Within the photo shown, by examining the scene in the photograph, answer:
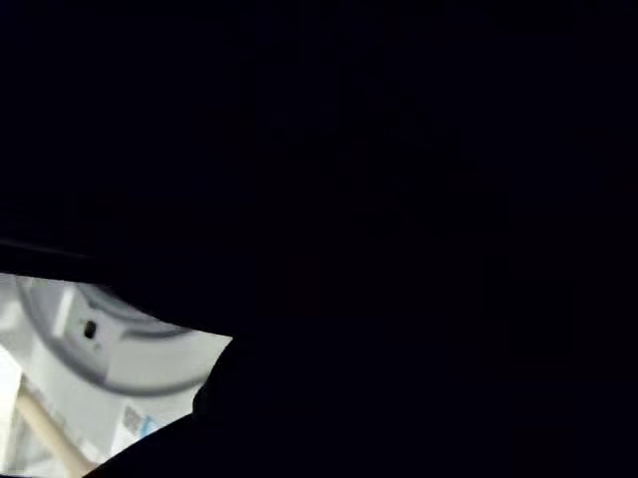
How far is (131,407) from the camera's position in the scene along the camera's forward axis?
22.5 centimetres

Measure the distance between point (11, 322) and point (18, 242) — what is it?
1.183 feet

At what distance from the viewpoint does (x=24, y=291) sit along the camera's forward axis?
305mm

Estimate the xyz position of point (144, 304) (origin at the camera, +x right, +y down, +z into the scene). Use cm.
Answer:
(-4.3, 1.3, 7.1)

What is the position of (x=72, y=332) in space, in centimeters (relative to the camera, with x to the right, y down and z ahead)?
(-22.6, 7.5, 26.8)

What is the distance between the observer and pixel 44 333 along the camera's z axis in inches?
11.17

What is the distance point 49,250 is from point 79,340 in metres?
0.259

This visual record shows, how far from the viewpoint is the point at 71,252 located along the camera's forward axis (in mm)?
70

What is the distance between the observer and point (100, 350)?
249 mm

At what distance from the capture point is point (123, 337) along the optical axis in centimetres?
24.1

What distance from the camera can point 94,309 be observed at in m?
0.261

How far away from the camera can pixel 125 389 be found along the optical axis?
0.754ft

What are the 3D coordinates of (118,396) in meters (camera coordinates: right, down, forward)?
(-0.160, 0.114, 0.232)

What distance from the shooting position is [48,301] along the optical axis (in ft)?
0.945
